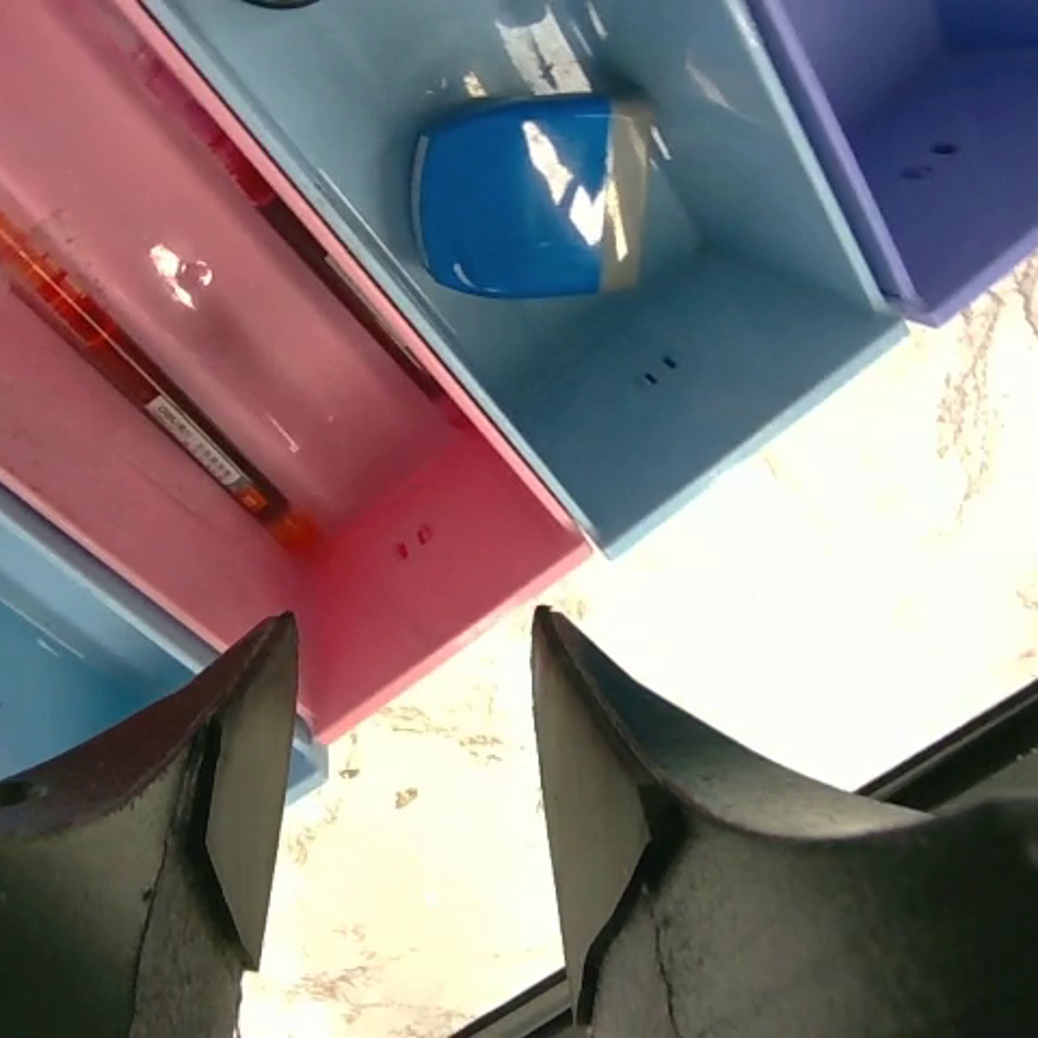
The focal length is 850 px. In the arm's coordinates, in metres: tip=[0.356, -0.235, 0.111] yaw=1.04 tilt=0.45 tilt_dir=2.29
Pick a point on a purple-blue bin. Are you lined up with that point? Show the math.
Purple-blue bin: pixel (950, 113)
Going straight down, the gripper lands at: (363, 442)
Error right in the image: about 0.137 m
Error up in the image: about 0.080 m
Image right, in the arm's axes = (cos(yaw), sin(yaw)) = (cos(1.04), sin(1.04)) = (0.506, 0.862)
Image up, in the arm's axes = (-sin(yaw), cos(yaw)) = (-0.862, 0.506)
Move = error right * image right + error up * image up = 0.137 * (0.506, 0.862) + 0.080 * (-0.862, 0.506) = (0.000, 0.159) m
Target = tip + move = (0.356, -0.235) + (0.000, 0.159) = (0.356, -0.076) m
Length of the move = sqrt(0.000^2 + 0.159^2) = 0.159 m
Lined up (within 0.02 m)? 0.159 >= 0.02, so no
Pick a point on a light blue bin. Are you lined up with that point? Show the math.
Light blue bin: pixel (628, 394)
Going straight down, the gripper lands at: (363, 442)
Error right in the image: about 0.063 m
Error up in the image: about 0.019 m
Image right, in the arm's axes = (cos(yaw), sin(yaw)) = (cos(1.04), sin(1.04)) = (0.506, 0.862)
Image up, in the arm's axes = (-sin(yaw), cos(yaw)) = (-0.862, 0.506)
Move = error right * image right + error up * image up = 0.063 * (0.506, 0.862) + 0.019 * (-0.862, 0.506) = (0.016, 0.064) m
Target = tip + move = (0.356, -0.235) + (0.016, 0.064) = (0.372, -0.171) m
Length of the move = sqrt(0.016^2 + 0.064^2) = 0.066 m
Lined up (within 0.02 m)? 0.066 >= 0.02, so no
